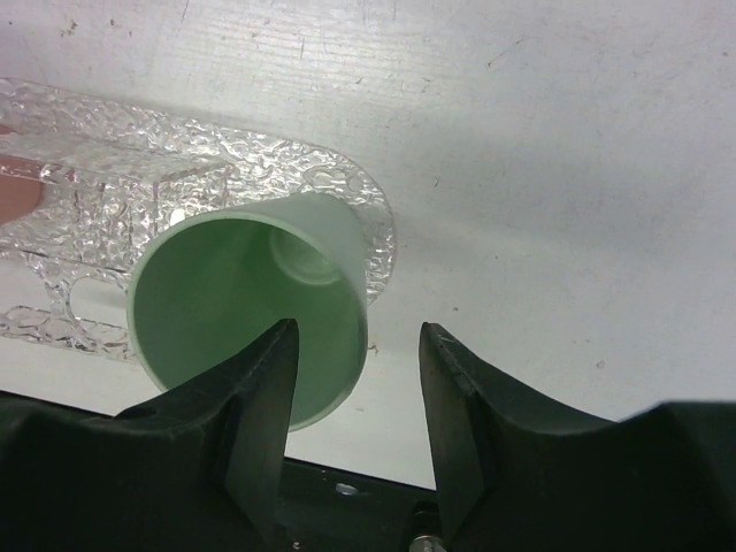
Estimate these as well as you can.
1. Give me the depth of point <413, 52>. Answer in metres. Tell me briefly.
By my estimate, point <413, 52> is 0.243 m from the camera.
2. Depth order question: does point <238, 320> come after point <421, 269> going away from the camera? True or false?
False.
3. Could you tell me how far apart point <238, 320> and point <512, 297> really are? Answer in metres. Tell me briefly.
As the crow flies, point <238, 320> to point <512, 297> is 0.167 m.
4. Point <512, 297> and point <135, 396>: which is further from the camera? Answer in a sentence.
Seen from the camera, of point <512, 297> and point <135, 396> the further one is point <135, 396>.
5. How far apart, point to point, are point <421, 269> and point <135, 396>? Answer in metres. Answer in a sentence.
Taking depth into account, point <421, 269> and point <135, 396> are 0.235 m apart.
6. Please identify which of point <243, 311> and point <261, 442> is nearest the camera. Answer in a sentence.
Between point <243, 311> and point <261, 442>, the one that comes first in depth is point <261, 442>.
7. Not the pixel distance, the real one: how far is point <243, 311> from point <261, 442>? Answer in metres. Answer in a sentence.
A straight line from point <243, 311> to point <261, 442> would be 0.134 m long.
